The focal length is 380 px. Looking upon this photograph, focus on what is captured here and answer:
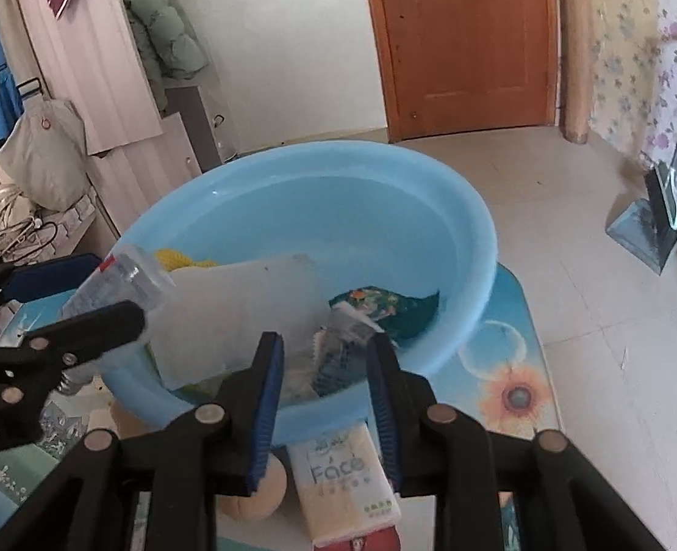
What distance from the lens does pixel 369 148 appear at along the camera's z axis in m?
0.278

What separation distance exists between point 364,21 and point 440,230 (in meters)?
1.389

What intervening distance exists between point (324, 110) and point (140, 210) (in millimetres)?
884

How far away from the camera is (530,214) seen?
1.126 m

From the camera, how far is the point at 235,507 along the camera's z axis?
149mm

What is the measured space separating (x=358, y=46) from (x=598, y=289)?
4.067 ft

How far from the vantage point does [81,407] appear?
0.796 feet

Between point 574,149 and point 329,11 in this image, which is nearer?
point 329,11

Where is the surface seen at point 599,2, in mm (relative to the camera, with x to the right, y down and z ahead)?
(1070, -1048, 916)

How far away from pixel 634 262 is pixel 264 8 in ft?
5.188

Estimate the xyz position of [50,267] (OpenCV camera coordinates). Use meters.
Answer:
(-0.146, -0.001, 0.150)

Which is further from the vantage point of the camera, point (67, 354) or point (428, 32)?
point (428, 32)

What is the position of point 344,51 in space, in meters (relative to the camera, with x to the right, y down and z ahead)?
(0.030, -0.898, 1.319)

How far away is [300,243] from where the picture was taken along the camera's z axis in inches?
12.34

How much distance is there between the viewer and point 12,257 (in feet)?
2.257

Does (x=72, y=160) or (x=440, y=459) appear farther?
(x=72, y=160)

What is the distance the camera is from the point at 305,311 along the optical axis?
0.216 metres

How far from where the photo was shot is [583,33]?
1058 mm

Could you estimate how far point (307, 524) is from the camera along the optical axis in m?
0.157

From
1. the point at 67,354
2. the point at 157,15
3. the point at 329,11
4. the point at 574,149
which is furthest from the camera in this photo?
the point at 574,149

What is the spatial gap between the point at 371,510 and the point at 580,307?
0.924 meters

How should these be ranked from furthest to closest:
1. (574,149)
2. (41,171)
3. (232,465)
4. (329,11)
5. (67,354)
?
1. (574,149)
2. (329,11)
3. (41,171)
4. (67,354)
5. (232,465)

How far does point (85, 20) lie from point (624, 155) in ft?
6.164
